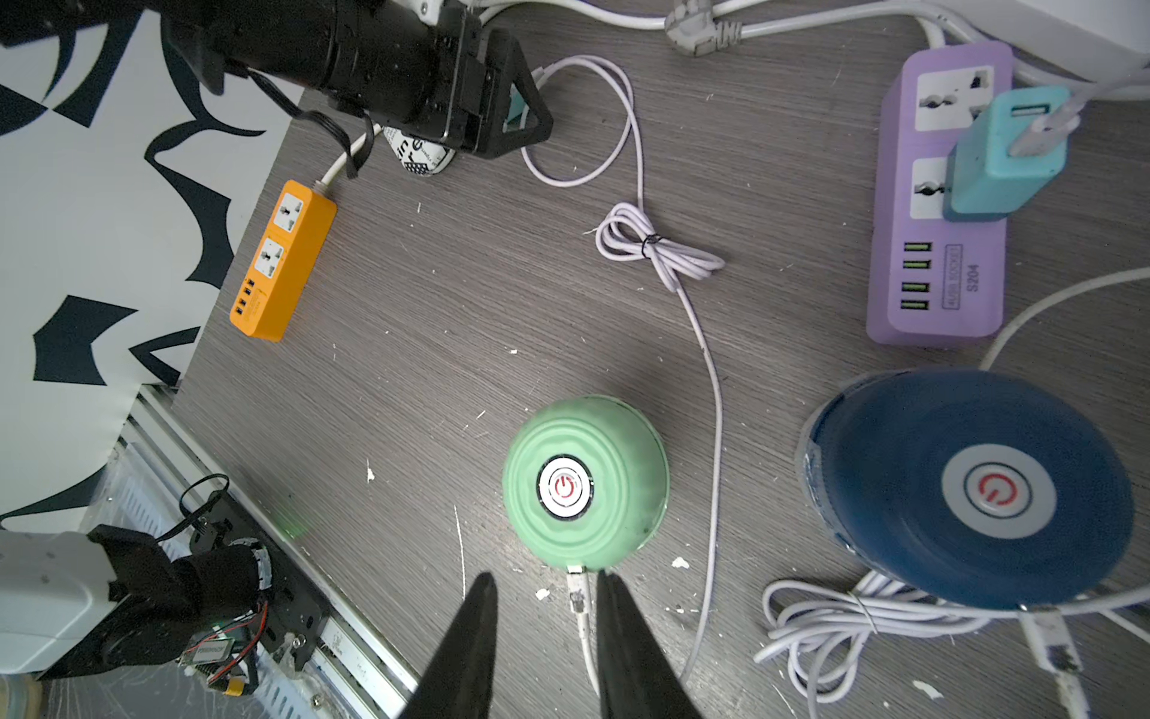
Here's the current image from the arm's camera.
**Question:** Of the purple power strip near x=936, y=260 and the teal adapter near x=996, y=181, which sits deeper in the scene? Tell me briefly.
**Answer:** The purple power strip lies farther out.

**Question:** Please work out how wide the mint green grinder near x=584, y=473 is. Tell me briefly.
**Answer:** Maybe 85 mm.

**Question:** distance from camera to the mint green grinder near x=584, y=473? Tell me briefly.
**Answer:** Maybe 193 mm.

